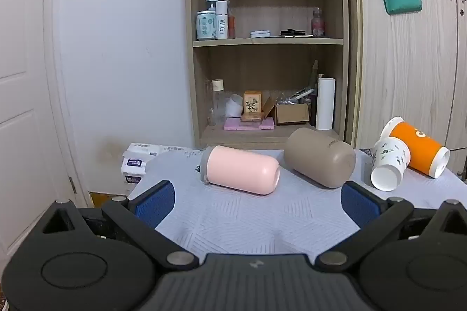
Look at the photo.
Query: Sliding the pink cup near [227, 167] straight sideways in the image until it meets the orange paper cup near [429, 156], which direction would it travel: left or right?
(1) right
(2) left
Result: 1
Query: When the pink cup near [227, 167] and the white paper cup near [392, 154] are slid together sideways, which edge of the pink cup near [227, 167] makes contact, right or left?
(1) left
(2) right
Result: 2
